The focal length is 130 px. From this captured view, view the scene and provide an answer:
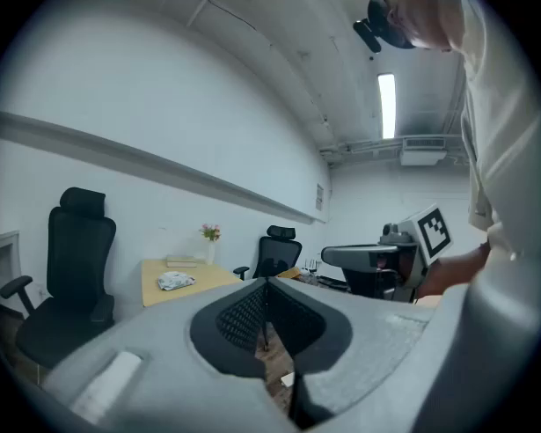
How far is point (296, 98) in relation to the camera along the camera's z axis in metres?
1.75

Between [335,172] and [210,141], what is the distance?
138.62 inches

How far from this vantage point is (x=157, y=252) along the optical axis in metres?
0.86

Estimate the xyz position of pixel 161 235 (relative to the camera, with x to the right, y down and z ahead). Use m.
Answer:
(-0.872, 0.157, 0.882)

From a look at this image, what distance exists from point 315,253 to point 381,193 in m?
2.25

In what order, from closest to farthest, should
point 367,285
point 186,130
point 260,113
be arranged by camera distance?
point 367,285
point 186,130
point 260,113

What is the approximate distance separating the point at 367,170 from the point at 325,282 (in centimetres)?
304.5

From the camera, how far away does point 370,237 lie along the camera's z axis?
270.6cm

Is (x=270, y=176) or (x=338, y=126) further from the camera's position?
(x=338, y=126)

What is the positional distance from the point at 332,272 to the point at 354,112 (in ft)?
11.76

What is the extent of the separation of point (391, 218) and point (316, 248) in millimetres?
1970

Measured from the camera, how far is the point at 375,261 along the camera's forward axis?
0.15 m

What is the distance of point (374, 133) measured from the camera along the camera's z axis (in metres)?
2.16

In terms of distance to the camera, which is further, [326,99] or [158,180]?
[326,99]

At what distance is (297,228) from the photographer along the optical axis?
2.49m

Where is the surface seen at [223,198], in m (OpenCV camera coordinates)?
(-0.480, -0.185, 1.314)

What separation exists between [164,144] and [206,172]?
392 mm

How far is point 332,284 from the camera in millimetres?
2614

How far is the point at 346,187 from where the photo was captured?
10.664ft

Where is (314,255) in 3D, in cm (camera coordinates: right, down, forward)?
(105.7, 94.7, 304.3)

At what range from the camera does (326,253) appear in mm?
186

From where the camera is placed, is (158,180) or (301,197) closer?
(158,180)

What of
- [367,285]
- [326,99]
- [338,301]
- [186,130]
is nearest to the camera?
[338,301]
